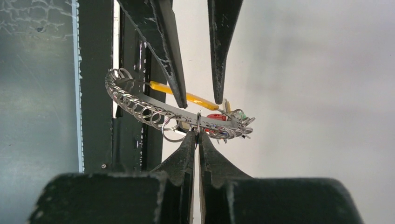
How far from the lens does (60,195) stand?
31 millimetres

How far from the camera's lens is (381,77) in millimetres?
381

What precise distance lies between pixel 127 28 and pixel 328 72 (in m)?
0.379

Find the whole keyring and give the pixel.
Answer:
(140, 105)

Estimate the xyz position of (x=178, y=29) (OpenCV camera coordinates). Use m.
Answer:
(-0.037, -0.146, 0.354)

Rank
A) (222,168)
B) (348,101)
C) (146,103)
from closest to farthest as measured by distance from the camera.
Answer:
(222,168) → (146,103) → (348,101)

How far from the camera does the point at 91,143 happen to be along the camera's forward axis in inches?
15.68

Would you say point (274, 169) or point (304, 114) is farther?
point (274, 169)

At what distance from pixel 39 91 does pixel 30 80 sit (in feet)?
0.078

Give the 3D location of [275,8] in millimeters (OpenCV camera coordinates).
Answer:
(134, -180, 348)

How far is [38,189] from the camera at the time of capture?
42.6cm

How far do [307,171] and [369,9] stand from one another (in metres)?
0.324

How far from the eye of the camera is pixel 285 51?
36.6cm

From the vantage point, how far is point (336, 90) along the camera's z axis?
0.385 m

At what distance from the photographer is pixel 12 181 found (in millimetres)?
419

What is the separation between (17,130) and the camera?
39.0cm

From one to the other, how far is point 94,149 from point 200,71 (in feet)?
0.866

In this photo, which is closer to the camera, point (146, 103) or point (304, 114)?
point (146, 103)
